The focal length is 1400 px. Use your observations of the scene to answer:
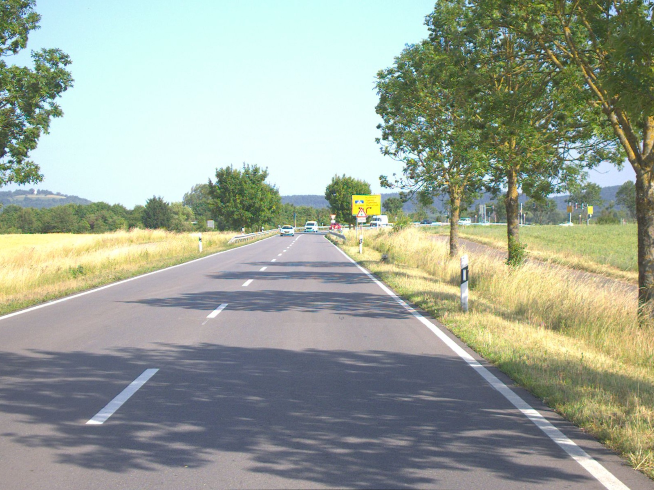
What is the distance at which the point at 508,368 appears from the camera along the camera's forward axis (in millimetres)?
14760

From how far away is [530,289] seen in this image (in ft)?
100

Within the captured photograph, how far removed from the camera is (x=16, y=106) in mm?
27640

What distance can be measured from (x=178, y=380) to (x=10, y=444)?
13.1 ft

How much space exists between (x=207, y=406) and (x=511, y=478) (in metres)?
3.78

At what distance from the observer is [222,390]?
41.7 feet

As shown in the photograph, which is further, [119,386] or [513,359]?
[513,359]

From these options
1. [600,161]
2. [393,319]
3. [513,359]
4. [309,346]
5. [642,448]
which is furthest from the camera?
[600,161]

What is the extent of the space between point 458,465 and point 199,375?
5.49 meters

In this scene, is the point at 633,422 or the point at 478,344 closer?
the point at 633,422

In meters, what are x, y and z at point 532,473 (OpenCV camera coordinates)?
(1.27, 1.40, 8.63)

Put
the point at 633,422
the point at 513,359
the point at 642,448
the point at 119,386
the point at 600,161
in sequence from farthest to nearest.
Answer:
the point at 600,161, the point at 513,359, the point at 119,386, the point at 633,422, the point at 642,448

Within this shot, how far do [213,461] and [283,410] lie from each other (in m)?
2.45

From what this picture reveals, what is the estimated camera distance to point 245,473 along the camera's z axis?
8.60 meters

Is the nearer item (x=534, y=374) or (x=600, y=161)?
(x=534, y=374)

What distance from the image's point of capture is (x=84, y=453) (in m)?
9.27

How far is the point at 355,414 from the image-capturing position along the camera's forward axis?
11.2 m

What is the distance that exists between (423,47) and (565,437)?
26.5 metres

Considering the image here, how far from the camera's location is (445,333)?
19243 millimetres

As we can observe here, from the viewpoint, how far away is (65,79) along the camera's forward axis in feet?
91.1

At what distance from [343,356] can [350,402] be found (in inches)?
162

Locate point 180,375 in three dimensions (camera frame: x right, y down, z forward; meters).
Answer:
(-1.46, 1.29, 13.98)

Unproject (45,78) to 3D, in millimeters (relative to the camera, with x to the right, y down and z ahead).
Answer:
(-5357, -3163, 26677)
